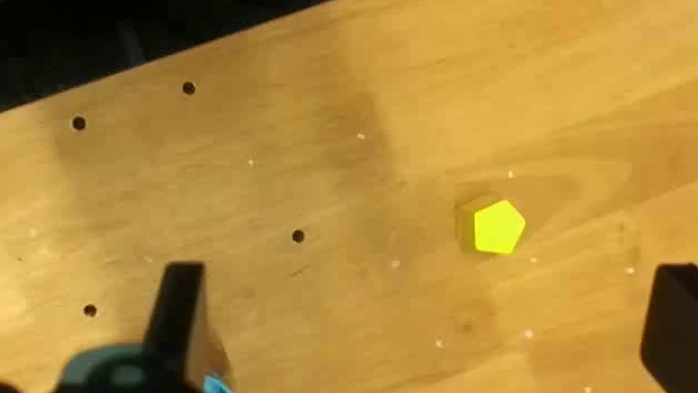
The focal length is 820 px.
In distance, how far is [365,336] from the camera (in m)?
0.609

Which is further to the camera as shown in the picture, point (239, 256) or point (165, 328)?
point (239, 256)

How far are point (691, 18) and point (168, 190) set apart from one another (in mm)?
417

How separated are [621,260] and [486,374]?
13.7 centimetres

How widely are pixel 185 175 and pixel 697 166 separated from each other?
1.298 feet

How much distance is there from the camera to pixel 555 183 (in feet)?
2.095

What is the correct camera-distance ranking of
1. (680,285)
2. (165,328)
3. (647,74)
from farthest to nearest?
(647,74) → (680,285) → (165,328)

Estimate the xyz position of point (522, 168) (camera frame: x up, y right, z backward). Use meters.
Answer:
(0.021, 0.130, -0.633)

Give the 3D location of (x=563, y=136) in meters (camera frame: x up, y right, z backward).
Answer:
(0.045, 0.162, -0.638)

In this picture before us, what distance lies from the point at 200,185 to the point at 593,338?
0.329m

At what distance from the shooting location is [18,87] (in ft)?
4.133

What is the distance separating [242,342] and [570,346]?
25.7cm

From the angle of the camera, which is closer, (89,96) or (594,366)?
(89,96)

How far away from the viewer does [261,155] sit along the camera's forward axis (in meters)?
0.590

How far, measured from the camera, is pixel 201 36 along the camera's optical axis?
1.290 m

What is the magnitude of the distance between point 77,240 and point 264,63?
0.603 feet

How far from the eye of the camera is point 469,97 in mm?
621

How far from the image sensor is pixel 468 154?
0.623 metres

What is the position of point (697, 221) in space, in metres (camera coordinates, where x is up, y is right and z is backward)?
(-0.020, 0.272, -0.665)

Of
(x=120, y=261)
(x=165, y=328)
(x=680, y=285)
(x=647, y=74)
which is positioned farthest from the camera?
(x=647, y=74)

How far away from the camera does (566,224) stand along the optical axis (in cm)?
64.2

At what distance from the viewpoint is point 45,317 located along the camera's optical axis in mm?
560

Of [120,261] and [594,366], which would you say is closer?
[120,261]
